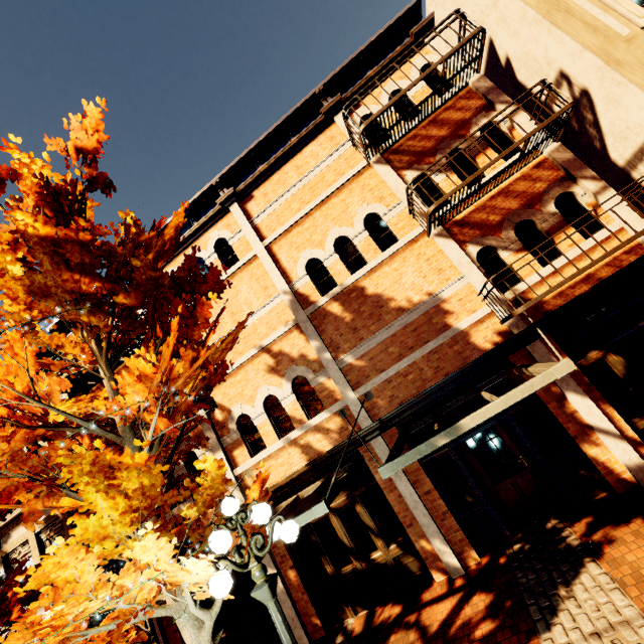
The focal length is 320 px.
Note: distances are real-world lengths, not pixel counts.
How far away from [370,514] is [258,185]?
9557 mm

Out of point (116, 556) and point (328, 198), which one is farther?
point (328, 198)

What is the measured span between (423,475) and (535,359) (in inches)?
138

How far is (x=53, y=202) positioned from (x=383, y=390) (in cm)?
716

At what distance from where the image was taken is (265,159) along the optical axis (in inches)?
389

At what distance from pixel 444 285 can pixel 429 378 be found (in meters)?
2.25

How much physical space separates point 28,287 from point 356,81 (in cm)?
945

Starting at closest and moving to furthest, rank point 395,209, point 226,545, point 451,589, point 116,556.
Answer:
point 226,545 → point 116,556 → point 451,589 → point 395,209

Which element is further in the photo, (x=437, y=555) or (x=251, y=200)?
(x=251, y=200)

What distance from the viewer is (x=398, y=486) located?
7246mm

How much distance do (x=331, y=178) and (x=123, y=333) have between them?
6.63 m

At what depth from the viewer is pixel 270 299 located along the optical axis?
359 inches

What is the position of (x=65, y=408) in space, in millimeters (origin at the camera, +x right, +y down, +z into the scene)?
(-4878, 1639, 6133)

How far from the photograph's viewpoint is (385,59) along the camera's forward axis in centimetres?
881

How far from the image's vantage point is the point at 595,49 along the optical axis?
265 inches

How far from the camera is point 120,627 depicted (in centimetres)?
343

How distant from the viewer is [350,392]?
25.9 ft

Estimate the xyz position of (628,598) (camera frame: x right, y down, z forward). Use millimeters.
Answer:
(3966, 3575, 4168)

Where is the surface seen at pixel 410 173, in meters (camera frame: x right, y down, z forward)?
(2.28, -3.84, 8.32)

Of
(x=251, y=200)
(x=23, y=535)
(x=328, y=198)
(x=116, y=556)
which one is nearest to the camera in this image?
(x=116, y=556)

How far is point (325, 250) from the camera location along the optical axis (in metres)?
8.80

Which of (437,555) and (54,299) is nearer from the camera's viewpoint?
(54,299)

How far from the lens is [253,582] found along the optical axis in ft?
27.8
